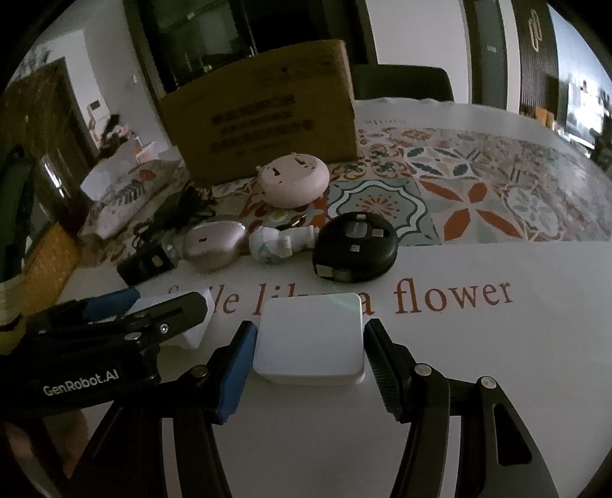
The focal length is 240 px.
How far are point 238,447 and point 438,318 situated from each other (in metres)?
0.136

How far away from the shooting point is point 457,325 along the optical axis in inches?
4.57

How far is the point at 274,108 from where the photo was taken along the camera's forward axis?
0.214 m

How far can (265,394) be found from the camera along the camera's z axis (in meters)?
0.115

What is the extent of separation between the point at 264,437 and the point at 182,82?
198.0cm

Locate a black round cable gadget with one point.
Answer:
(353, 252)

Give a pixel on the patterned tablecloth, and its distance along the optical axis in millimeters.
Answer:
[477,191], 189 millimeters

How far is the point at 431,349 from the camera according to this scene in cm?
11.2

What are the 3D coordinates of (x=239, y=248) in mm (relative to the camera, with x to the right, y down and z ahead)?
(-55, -12, 181)

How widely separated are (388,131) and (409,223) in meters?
0.237

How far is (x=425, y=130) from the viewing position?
31.3 centimetres

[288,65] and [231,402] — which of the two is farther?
[288,65]

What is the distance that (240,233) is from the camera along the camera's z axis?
7.06 inches

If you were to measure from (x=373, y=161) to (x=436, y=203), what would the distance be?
10.5cm

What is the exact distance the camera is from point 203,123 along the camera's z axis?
0.225m

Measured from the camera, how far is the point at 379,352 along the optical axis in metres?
0.088

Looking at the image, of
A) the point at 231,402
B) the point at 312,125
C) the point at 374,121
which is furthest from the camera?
the point at 374,121

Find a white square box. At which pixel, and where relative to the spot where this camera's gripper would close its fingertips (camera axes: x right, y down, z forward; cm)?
[310, 340], offset (-0.1, -0.1, -2.3)

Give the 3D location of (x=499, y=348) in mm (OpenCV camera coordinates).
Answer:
(111, 50, 98)

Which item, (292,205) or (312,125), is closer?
(292,205)
